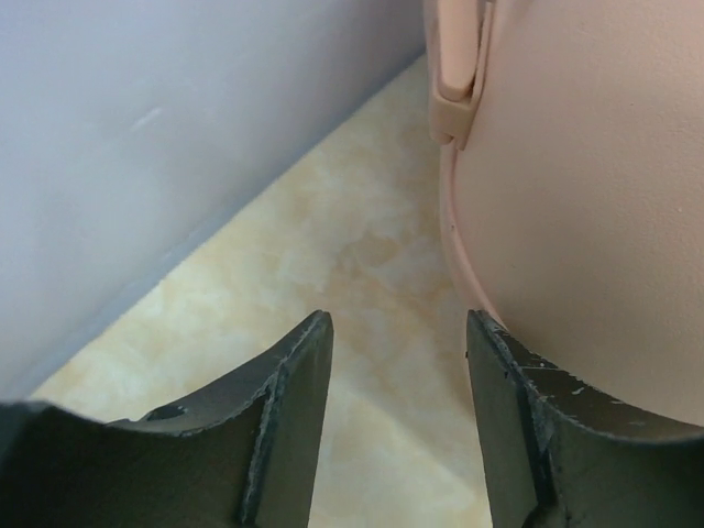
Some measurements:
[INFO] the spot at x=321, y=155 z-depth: 13.1 inches.
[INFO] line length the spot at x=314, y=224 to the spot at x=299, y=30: 4.4 inches.
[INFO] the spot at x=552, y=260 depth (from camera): 4.9 inches.
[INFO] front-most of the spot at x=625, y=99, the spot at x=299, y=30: The spot at x=625, y=99.
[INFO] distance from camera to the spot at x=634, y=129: 4.0 inches.
